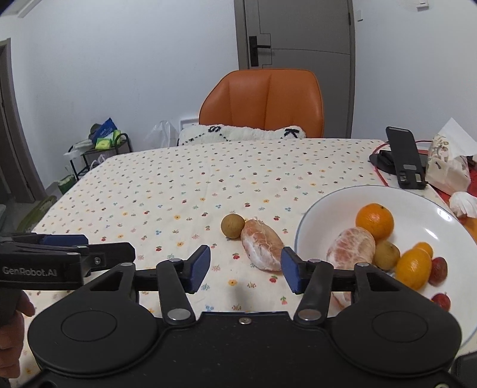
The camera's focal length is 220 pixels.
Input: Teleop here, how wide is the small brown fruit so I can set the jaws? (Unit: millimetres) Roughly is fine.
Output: Around 24 millimetres
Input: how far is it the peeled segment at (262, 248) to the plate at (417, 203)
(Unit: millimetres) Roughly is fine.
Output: Around 192 millimetres
